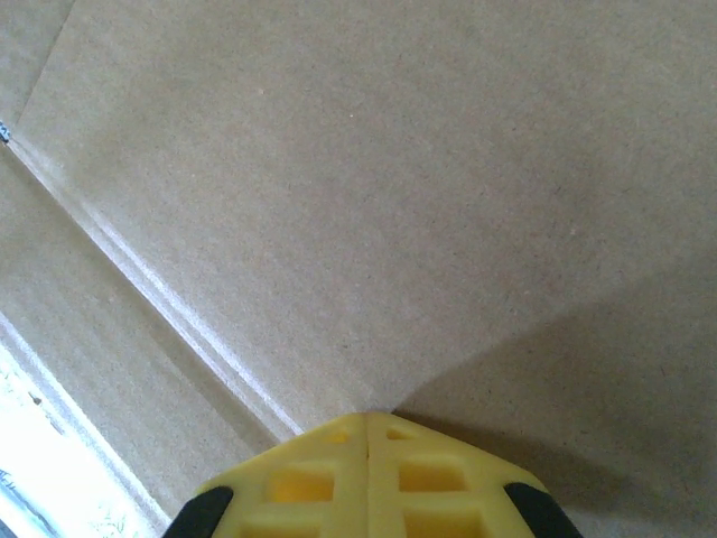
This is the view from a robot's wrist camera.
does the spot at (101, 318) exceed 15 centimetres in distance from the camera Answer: No.
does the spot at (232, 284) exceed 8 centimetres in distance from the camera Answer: Yes.
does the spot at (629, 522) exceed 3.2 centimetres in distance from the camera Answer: Yes.
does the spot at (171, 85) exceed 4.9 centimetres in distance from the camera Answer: Yes.
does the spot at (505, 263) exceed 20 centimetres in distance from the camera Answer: No.
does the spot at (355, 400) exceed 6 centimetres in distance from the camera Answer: Yes.
